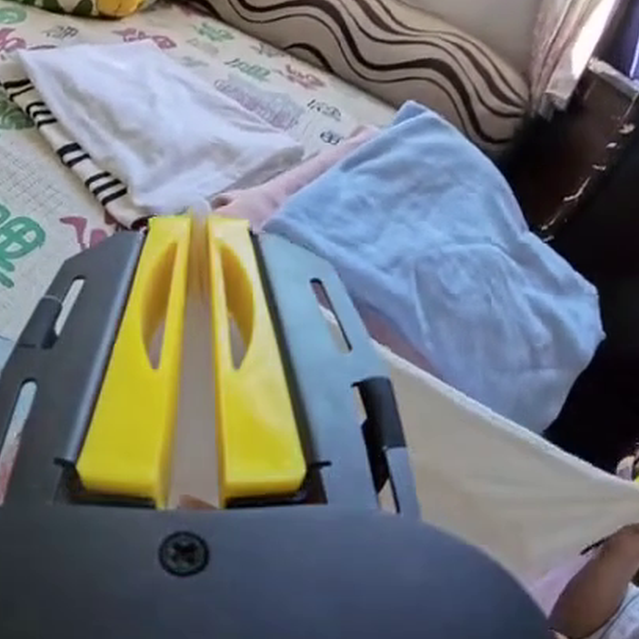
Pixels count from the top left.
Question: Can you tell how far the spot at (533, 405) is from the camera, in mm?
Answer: That's 484 millimeters.

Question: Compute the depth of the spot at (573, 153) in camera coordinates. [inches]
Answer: Roughly 38.9 inches from the viewpoint.

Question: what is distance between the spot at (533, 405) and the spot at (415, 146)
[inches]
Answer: About 12.8 inches.

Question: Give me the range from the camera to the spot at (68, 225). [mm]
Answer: Estimated at 436 millimeters.

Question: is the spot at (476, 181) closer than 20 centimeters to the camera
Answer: No.

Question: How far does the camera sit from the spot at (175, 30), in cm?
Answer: Approximately 92.0 centimeters.

